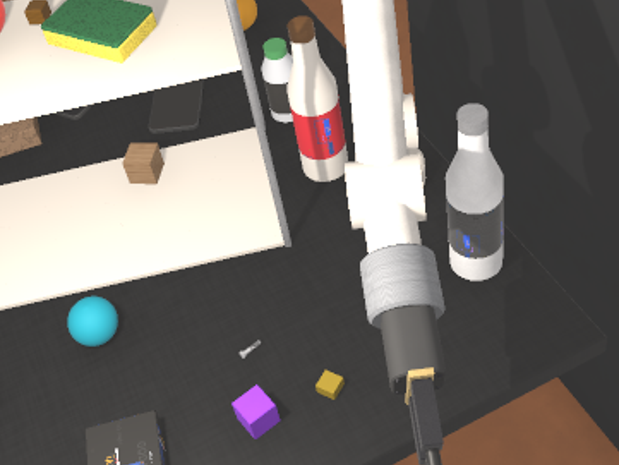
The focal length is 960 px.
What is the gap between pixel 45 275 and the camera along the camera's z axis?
119.0 centimetres

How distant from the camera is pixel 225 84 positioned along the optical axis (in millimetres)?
1389

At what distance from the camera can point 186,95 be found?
137.3 cm

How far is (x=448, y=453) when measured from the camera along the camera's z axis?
182.3 cm

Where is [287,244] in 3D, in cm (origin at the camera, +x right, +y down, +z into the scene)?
(-2.7, 1.4, 117.0)

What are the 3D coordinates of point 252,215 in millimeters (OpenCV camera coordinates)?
(-71, -22, 1208)

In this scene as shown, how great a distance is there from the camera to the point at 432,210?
1.181 metres

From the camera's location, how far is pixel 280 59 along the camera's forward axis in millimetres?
1248

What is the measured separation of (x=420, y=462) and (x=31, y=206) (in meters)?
0.671

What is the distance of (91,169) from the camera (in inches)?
51.32

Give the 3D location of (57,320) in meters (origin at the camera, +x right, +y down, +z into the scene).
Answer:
(-0.301, 0.104, 1.150)

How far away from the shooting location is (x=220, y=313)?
112.4 cm

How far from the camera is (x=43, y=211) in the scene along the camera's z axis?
1.263 meters
